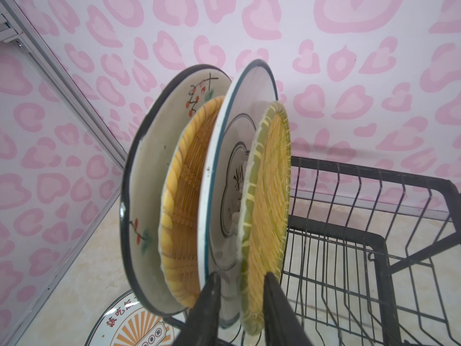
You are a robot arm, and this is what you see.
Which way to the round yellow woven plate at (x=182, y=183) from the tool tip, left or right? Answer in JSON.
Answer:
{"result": "left"}
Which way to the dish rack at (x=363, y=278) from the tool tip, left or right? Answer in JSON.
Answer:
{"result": "right"}
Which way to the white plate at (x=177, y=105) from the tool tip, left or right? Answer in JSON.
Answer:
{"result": "left"}
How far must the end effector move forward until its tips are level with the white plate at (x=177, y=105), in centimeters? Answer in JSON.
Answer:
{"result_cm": 6.1}
